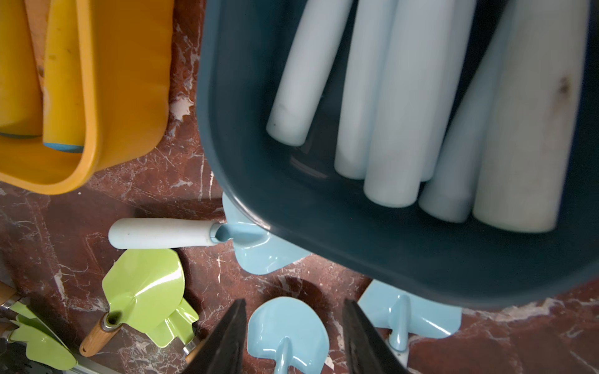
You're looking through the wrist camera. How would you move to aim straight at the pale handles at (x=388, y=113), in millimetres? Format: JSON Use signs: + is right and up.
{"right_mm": 44, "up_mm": 73}

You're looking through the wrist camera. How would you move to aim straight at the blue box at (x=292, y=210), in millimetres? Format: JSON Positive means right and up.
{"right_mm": -2, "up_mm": 30}

